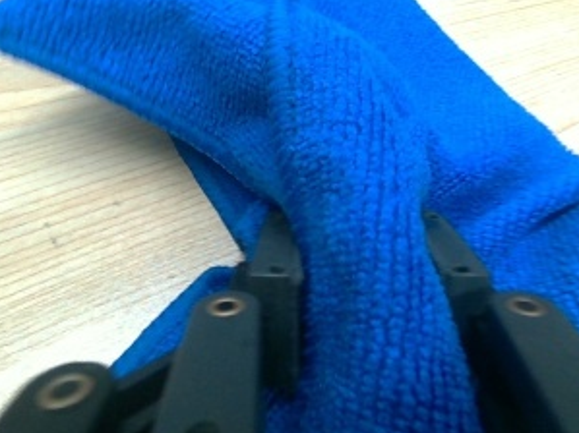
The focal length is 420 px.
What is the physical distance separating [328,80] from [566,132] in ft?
0.330

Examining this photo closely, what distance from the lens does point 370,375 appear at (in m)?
0.066

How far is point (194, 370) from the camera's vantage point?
0.181 feet

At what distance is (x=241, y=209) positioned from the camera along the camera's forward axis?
10.7cm

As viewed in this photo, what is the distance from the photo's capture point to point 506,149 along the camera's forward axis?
10.6 centimetres

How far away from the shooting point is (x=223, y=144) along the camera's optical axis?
100 mm

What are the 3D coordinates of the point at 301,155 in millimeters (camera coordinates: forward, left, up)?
(85, -2, 12)

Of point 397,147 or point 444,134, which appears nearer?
point 397,147

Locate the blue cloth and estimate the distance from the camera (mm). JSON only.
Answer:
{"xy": [363, 167], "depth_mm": 81}

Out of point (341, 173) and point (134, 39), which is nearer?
point (341, 173)

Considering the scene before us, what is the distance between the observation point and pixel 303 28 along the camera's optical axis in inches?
3.81

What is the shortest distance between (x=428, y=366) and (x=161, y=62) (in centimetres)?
8.8

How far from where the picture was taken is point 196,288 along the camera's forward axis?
0.334ft

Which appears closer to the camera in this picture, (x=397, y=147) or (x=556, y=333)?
(x=556, y=333)

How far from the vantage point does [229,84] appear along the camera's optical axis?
0.321 ft

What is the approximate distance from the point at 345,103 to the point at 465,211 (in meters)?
0.040

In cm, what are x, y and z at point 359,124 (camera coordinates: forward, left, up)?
(8.5, -1.4, 1.9)

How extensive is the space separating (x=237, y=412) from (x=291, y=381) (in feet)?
0.092
